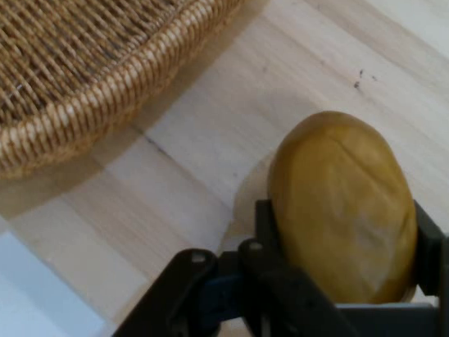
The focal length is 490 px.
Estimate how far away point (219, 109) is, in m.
0.248
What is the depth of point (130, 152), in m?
0.236
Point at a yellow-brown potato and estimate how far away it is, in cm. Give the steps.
Pixel: (341, 197)
Opposite edges: (278, 227), (410, 193)
Size in the image = sqrt((410 - 278)**2 + (227 - 193)**2) = 136 px
True size ~ 4.4 cm
Depth = focal length * true size / size in the image = 490 * 4.4 / 136 = 15.9 cm
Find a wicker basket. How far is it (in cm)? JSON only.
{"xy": [92, 25], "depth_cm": 25.2}
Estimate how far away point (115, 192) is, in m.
0.228
